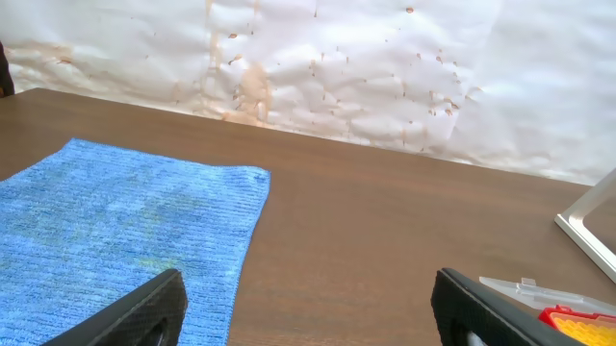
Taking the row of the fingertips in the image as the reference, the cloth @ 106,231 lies above it.
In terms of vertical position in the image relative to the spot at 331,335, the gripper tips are further up.
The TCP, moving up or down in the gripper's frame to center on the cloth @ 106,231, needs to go 4.9 inches down.
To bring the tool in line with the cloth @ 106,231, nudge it left.
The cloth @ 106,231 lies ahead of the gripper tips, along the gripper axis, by 7.0 inches.
